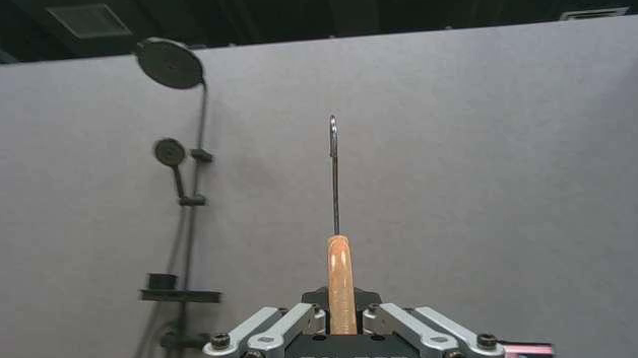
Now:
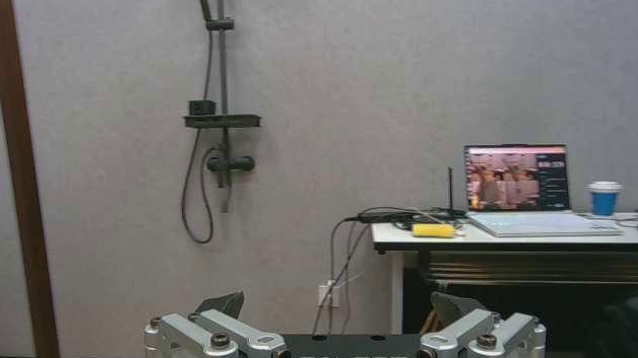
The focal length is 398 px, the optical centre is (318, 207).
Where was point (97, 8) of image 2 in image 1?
[87, 182]
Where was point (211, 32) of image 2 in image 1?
[184, 207]
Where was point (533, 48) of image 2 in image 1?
[506, 232]
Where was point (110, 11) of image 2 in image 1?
[97, 185]
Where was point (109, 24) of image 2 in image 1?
[94, 196]
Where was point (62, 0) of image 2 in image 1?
[59, 174]
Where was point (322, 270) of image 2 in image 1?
out of view
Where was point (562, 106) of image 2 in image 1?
[546, 295]
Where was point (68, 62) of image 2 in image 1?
[49, 228]
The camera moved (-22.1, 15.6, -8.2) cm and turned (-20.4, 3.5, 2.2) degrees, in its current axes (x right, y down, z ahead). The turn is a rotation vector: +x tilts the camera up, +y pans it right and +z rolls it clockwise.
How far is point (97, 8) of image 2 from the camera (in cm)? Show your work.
In image 1: (87, 182)
Lens distortion: small
Without the rotation = (87, 182) rotated by (20.4, -3.5, -2.2) degrees = (26, 37)
Disparity in x = 26 - 97 = -71 px
Pixels from centre = 26 - 318 = -292 px
Depth = (focal length * move right - pixels from centre * move ahead) / disparity = (398 * (-22.1) - (-292) * (-8.2)) / (-71) = (-8795.8 - 2394.4) / (-71) = -11190.2 / (-71) = 157.6 cm
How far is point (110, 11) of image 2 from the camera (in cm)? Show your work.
In image 1: (97, 185)
Lens distortion: small
Without the rotation = (97, 185) rotated by (20.4, -3.5, -2.2) degrees = (39, 40)
Disparity in x = 39 - 110 = -71 px
Pixels from centre = 39 - 318 = -279 px
Depth = (focal length * move right - pixels from centre * move ahead) / disparity = (398 * (-22.1) - (-279) * (-8.2)) / (-71) = (-8795.8 - 2287.8) / (-71) = -11083.6 / (-71) = 156.1 cm
